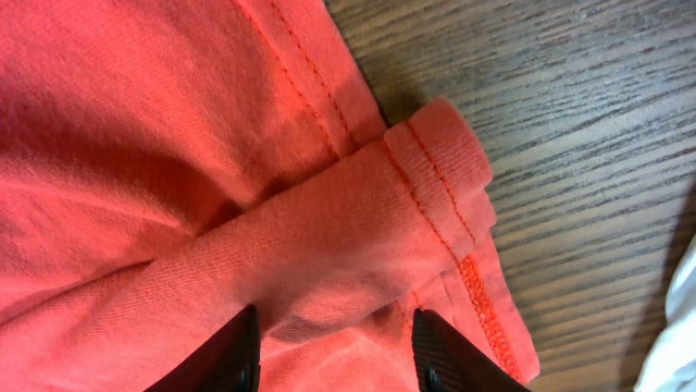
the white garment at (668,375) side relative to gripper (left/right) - right
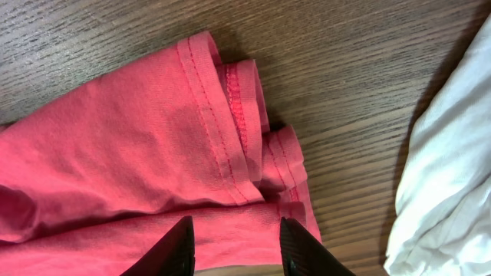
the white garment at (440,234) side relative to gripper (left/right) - right
